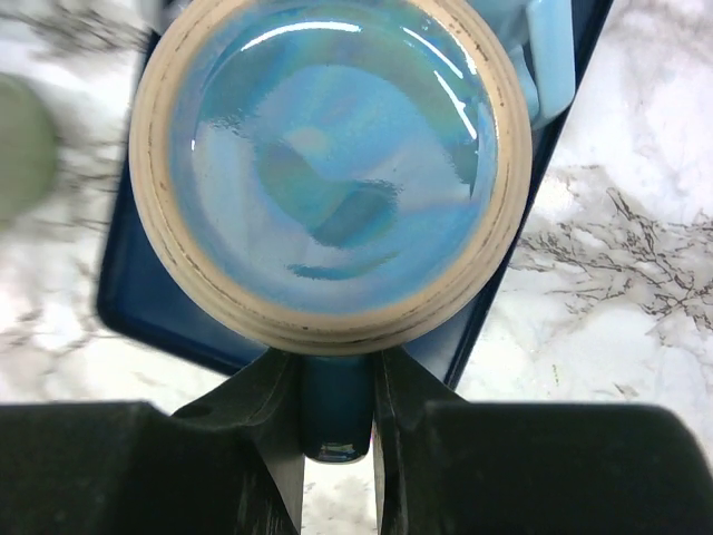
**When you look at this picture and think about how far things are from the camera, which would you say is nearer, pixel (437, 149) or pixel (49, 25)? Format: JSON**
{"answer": "pixel (437, 149)"}

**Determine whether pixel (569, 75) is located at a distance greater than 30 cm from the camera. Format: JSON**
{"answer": false}

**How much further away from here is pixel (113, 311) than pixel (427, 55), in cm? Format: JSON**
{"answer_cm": 17.6}

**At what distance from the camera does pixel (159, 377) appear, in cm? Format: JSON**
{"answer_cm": 27.5}

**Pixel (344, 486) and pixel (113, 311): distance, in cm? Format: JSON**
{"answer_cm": 18.0}

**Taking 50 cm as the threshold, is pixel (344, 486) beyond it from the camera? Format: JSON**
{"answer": false}

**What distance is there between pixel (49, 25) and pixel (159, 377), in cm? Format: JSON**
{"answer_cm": 21.1}

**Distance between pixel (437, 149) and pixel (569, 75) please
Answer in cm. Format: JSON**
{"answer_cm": 11.3}

